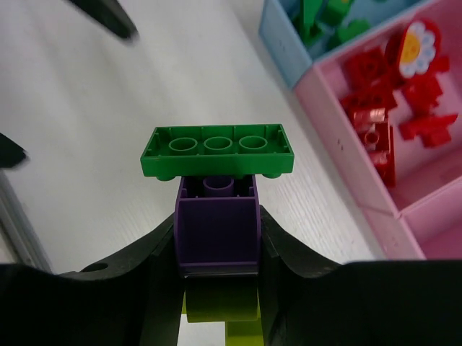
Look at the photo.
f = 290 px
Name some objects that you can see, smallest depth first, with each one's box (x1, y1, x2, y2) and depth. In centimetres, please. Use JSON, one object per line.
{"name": "blue bin", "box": [259, 0, 429, 89], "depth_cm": 26.1}
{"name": "red toy brick", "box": [396, 19, 442, 80], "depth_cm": 27.6}
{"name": "red toy brick", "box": [340, 82, 397, 113], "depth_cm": 28.5}
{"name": "red toy brick", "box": [344, 47, 388, 89], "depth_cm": 28.9}
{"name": "red toy brick", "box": [402, 76, 443, 115], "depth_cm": 29.6}
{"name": "pink bin", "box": [295, 0, 462, 259], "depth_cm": 31.3}

